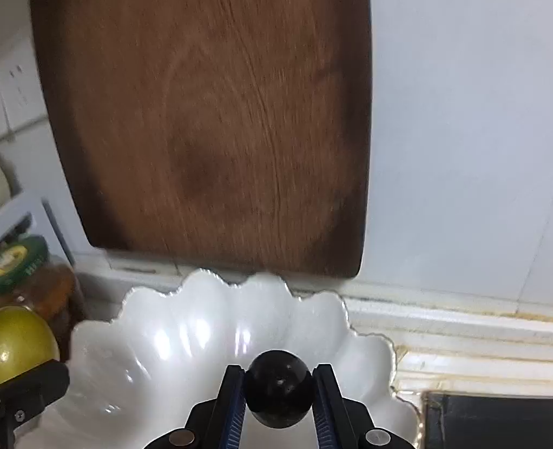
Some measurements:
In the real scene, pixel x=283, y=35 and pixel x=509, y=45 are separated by 14.3 cm, point to point.
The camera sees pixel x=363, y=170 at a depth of 19.6 cm.
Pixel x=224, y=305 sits 29.4 cm from the camera.
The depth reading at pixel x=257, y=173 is 22.0 cm.
